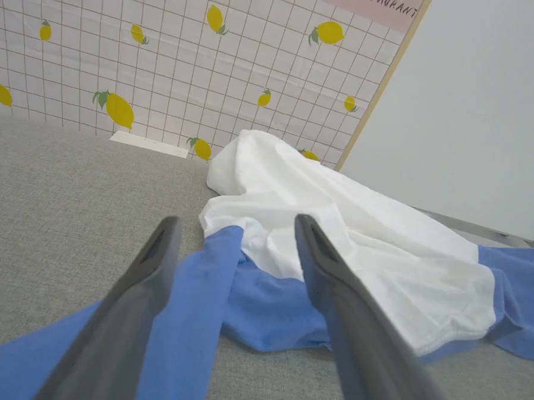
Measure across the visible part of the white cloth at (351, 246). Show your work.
Physical size ≈ 27.5 cm
Edge pixels: (209, 169), (492, 323)
Size in pixels = sqrt((492 - 209)^2 + (323 - 169)^2) = 322 px
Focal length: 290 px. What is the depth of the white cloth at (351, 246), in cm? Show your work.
Distance = focal length * physical size / size in pixels = 290 * 27.5 / 322 = 24.8 cm
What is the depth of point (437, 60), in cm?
88.6
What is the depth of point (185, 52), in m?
0.74
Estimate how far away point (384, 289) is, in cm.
21.7
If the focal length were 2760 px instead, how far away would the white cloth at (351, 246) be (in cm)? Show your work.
Distance = focal length * physical size / size in pixels = 2760 * 27.5 / 322 = 235.7 cm
